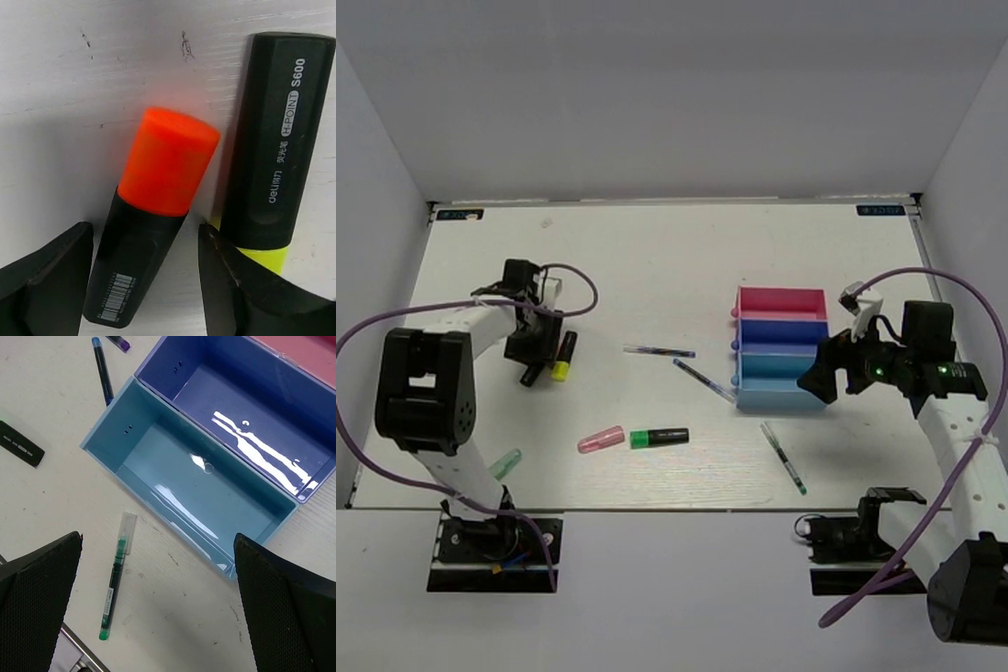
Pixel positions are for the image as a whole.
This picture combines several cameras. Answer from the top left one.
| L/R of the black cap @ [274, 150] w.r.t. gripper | Right |
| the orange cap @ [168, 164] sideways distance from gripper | Right: 0.009 m |
